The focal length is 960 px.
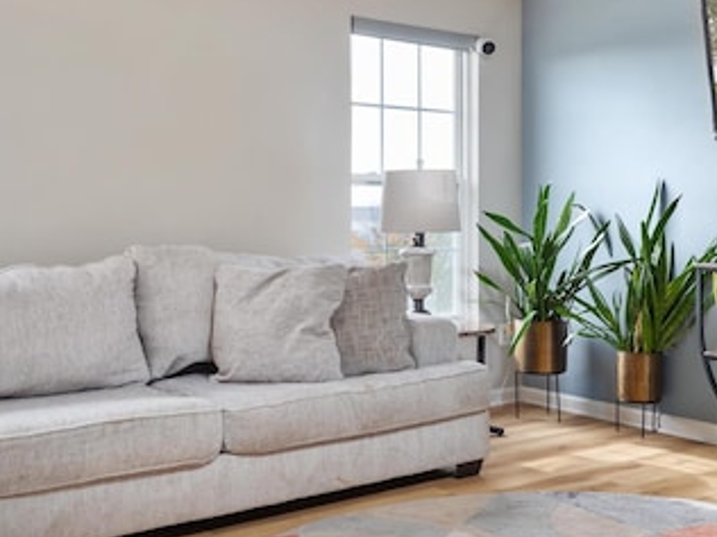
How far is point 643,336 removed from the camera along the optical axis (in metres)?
4.51

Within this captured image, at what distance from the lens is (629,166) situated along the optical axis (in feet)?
15.9

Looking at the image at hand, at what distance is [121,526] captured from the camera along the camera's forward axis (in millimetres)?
3116

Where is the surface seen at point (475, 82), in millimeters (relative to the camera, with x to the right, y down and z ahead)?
(658, -1040, 5331)

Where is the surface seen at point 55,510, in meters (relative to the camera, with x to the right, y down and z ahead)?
(-0.91, 0.73, 3.00)

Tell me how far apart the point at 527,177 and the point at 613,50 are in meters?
0.90

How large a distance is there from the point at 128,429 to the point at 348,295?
117 centimetres

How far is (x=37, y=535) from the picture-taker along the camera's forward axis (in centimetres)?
297

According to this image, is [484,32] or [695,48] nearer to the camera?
[695,48]

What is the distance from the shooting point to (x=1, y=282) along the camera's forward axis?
343 centimetres

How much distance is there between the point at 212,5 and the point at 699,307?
2588mm

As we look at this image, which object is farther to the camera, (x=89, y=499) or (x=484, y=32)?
(x=484, y=32)

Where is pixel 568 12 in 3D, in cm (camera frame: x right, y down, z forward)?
(115, -140, 517)

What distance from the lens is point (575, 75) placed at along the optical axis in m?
5.15

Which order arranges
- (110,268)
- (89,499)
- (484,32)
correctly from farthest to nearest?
1. (484,32)
2. (110,268)
3. (89,499)

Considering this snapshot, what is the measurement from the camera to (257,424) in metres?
3.34

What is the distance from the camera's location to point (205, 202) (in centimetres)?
439

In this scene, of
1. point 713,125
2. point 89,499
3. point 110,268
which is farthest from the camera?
point 713,125

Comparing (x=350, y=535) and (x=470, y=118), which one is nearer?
(x=350, y=535)

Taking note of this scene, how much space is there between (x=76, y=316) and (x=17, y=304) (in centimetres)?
20

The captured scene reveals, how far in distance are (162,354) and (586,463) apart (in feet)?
6.08

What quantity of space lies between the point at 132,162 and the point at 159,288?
72 cm

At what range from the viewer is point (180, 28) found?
14.1 feet
